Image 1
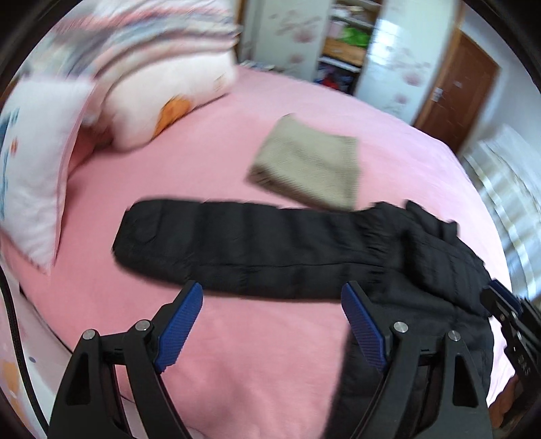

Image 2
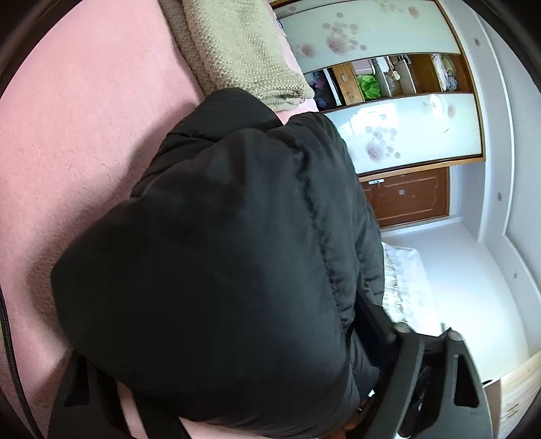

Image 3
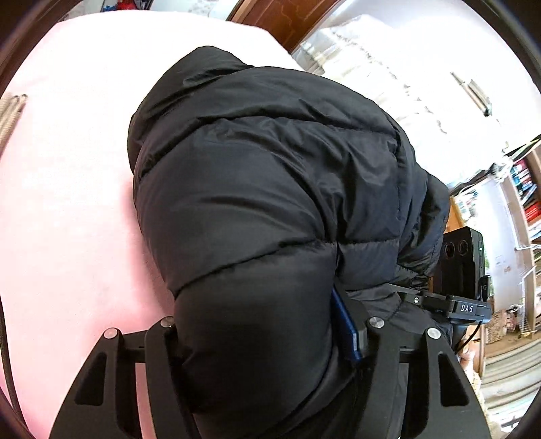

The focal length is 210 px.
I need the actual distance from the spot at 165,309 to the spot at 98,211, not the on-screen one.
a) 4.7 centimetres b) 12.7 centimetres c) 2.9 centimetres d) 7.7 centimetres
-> b) 12.7 centimetres
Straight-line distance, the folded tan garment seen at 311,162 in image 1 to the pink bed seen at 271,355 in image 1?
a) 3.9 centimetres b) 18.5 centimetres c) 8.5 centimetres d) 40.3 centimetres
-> d) 40.3 centimetres
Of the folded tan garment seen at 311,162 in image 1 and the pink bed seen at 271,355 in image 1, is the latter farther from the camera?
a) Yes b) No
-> b) No
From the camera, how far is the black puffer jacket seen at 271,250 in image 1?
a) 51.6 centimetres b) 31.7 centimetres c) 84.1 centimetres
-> b) 31.7 centimetres
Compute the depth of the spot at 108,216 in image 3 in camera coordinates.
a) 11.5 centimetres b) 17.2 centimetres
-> b) 17.2 centimetres
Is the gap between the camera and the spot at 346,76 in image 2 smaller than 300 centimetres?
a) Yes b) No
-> a) Yes
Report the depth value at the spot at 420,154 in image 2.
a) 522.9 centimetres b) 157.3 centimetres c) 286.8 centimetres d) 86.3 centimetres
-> b) 157.3 centimetres
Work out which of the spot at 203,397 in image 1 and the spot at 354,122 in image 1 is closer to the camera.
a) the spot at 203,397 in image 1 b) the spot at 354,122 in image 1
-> a) the spot at 203,397 in image 1
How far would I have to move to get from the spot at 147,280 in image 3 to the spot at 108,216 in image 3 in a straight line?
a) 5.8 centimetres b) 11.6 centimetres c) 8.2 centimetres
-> c) 8.2 centimetres
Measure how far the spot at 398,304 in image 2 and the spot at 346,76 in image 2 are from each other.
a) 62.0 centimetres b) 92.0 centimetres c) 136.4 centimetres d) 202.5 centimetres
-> d) 202.5 centimetres
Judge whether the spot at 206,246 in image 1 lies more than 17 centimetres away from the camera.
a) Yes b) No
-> a) Yes
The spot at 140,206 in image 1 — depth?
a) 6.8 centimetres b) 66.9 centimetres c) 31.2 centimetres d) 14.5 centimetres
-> c) 31.2 centimetres
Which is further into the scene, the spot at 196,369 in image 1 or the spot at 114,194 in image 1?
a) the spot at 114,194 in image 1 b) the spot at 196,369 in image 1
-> a) the spot at 114,194 in image 1
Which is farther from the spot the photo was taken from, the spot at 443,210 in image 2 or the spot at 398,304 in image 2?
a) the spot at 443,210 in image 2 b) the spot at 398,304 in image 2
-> a) the spot at 443,210 in image 2
